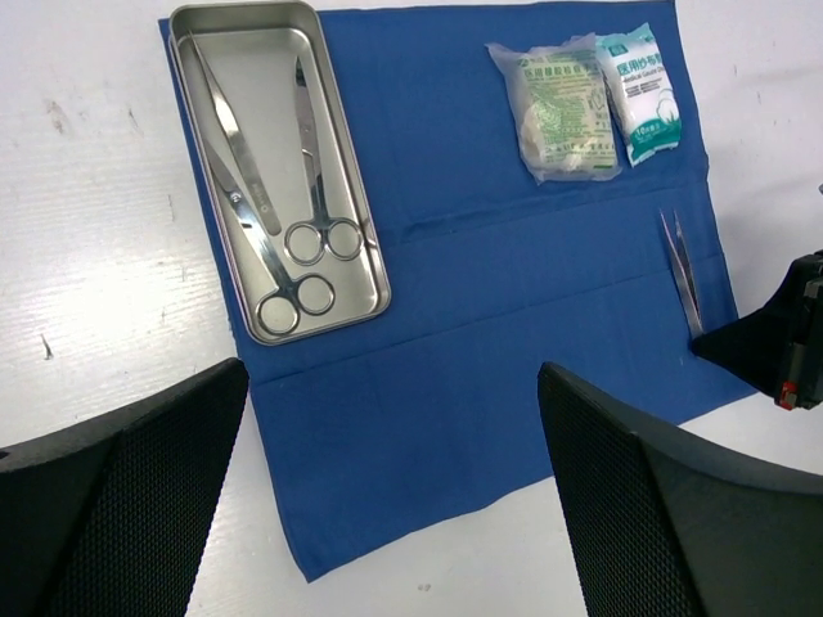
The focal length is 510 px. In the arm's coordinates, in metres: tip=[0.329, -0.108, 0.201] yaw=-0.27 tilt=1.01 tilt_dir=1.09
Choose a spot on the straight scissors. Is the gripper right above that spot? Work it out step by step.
Straight scissors: at (287, 298)
Where the gripper would land: (307, 363)
Error right in the picture ≈ -0.014 m
Error up in the picture ≈ 0.041 m
Picture right, in the arm's axes = (cos(yaw), sin(yaw)) = (cos(-0.27), sin(-0.27)) = (0.964, -0.267)
Picture up, in the arm's axes = (-sin(yaw), cos(yaw)) = (0.267, 0.964)
Move = error right × picture right + error up × picture up = -0.014 × (0.964, -0.267) + 0.041 × (0.267, 0.964) = (-0.003, 0.043) m
Goal = tip + move = (0.329, -0.108) + (-0.003, 0.043) = (0.326, -0.065) m
Distance to move = √((-0.003)² + 0.043²) = 0.043 m
Lined up (within 0.02 m)? 0.043 ≥ 0.02, so no
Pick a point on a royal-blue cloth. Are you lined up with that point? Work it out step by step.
Royal-blue cloth: at (399, 418)
Where the gripper would land: (307, 363)
Error right in the picture ≈ 0.064 m
Error up in the picture ≈ -0.036 m
Picture right, in the arm's axes = (cos(yaw), sin(yaw)) = (cos(-0.27), sin(-0.27)) = (0.964, -0.267)
Picture up, in the arm's axes = (-sin(yaw), cos(yaw)) = (0.267, 0.964)
Move = error right × picture right + error up × picture up = 0.064 × (0.964, -0.267) + (-0.036) × (0.267, 0.964) = (0.052, -0.052) m
Goal = tip + move = (0.329, -0.108) + (0.052, -0.052) = (0.381, -0.160) m
Distance to move = √(0.052² + (-0.052)²) = 0.074 m
Lined up (within 0.02 m)? 0.074 ≥ 0.02, so no
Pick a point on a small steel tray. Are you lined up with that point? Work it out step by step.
Small steel tray: at (252, 44)
Where the gripper would land: (307, 363)
Error right in the picture ≈ -0.043 m
Error up in the picture ≈ 0.205 m
Picture right, in the arm's axes = (cos(yaw), sin(yaw)) = (cos(-0.27), sin(-0.27)) = (0.964, -0.267)
Picture up, in the arm's axes = (-sin(yaw), cos(yaw)) = (0.267, 0.964)
Move = error right × picture right + error up × picture up = -0.043 × (0.964, -0.267) + 0.205 × (0.267, 0.964) = (0.013, 0.209) m
Goal = tip + move = (0.329, -0.108) + (0.013, 0.209) = (0.342, 0.101) m
Distance to move = √(0.013² + 0.209²) = 0.209 m
Lined up (within 0.02 m)? 0.209 ≥ 0.02, so no
